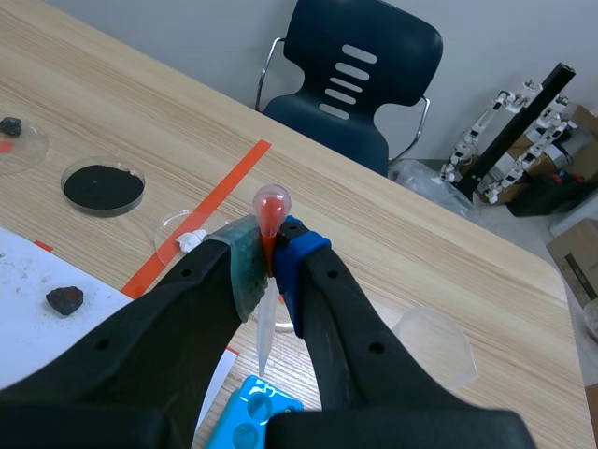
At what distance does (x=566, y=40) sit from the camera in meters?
1.416

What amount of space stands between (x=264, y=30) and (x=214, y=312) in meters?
1.201

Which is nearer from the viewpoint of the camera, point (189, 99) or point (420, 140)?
point (189, 99)

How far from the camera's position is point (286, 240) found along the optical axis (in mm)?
104

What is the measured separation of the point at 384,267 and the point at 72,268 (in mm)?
368

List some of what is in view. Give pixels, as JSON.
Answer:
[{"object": "plastic pipette", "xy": [266, 323]}]

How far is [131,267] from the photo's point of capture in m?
0.384

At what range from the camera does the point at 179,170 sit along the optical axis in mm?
490

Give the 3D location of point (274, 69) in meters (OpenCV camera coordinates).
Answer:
(-0.101, -0.508, 1.210)

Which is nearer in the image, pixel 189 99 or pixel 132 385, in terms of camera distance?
pixel 132 385

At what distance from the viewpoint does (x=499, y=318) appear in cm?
50.7

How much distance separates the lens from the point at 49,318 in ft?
1.080

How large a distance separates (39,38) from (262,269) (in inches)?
26.67

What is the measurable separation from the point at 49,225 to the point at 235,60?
952 millimetres

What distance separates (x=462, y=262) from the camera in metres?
0.555

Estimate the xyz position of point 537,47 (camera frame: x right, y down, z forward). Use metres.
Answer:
(0.922, -0.694, 1.426)

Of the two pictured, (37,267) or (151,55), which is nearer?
(37,267)

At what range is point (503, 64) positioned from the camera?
1.472m
